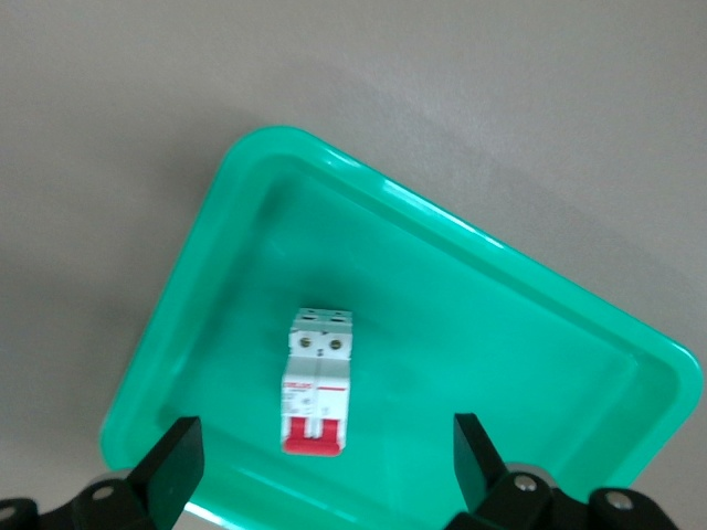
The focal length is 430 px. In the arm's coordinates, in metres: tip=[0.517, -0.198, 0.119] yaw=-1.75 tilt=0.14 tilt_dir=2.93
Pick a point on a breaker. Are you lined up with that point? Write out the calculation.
Breaker: pixel (317, 381)
Going straight down, the gripper lands at: (336, 328)
Offset right in the picture ~ -0.010 m
Offset up in the picture ~ -0.019 m
Picture right, in the arm's axes = (cos(yaw), sin(yaw)) = (cos(-1.75), sin(-1.75)) = (-0.178, -0.984)
Picture up, in the arm's axes = (-sin(yaw), cos(yaw)) = (0.984, -0.178)
Move = offset right * picture right + offset up * picture up = -0.010 * (-0.178, -0.984) + (-0.019) * (0.984, -0.178) = (-0.017, 0.013) m
Target = tip + move = (0.517, -0.198) + (-0.017, 0.013) = (0.500, -0.185) m
Length of the move = sqrt((-0.017)**2 + 0.013**2) = 0.021 m
Lined up (within 0.02 m)? 0.021 >= 0.02, so no
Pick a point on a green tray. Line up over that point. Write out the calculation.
Green tray: pixel (497, 332)
Going straight down, the gripper lands at: (336, 328)
Offset right in the picture ~ 0.108 m
Offset up in the picture ~ -0.018 m
Picture right, in the arm's axes = (cos(yaw), sin(yaw)) = (cos(-1.75), sin(-1.75)) = (-0.178, -0.984)
Picture up, in the arm's axes = (-sin(yaw), cos(yaw)) = (0.984, -0.178)
Move = offset right * picture right + offset up * picture up = 0.108 * (-0.178, -0.984) + (-0.018) * (0.984, -0.178) = (-0.037, -0.103) m
Target = tip + move = (0.517, -0.198) + (-0.037, -0.103) = (0.480, -0.301) m
Length of the move = sqrt((-0.037)**2 + (-0.103)**2) = 0.109 m
Lined up before the move (within 0.02 m)? 0.109 >= 0.02, so no
